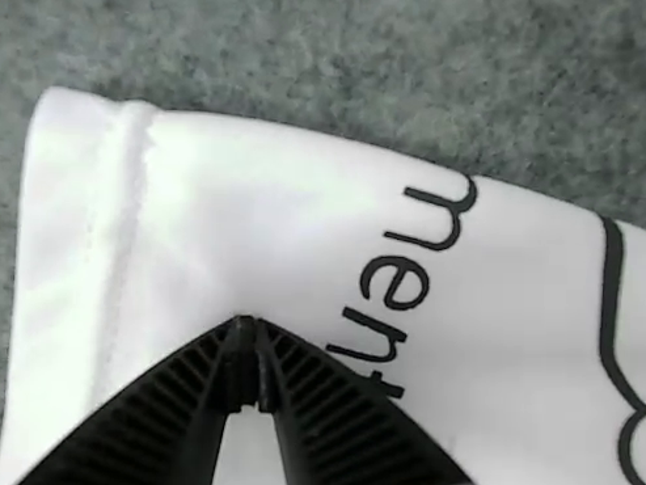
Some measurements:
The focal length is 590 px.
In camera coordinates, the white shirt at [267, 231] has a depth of 11 centimeters.
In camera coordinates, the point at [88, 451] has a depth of 9 centimeters.
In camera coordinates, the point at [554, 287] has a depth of 11 centimeters.
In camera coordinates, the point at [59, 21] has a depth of 10 centimeters.
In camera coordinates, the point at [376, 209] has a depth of 11 centimeters.
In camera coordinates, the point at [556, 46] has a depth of 11 centimeters.
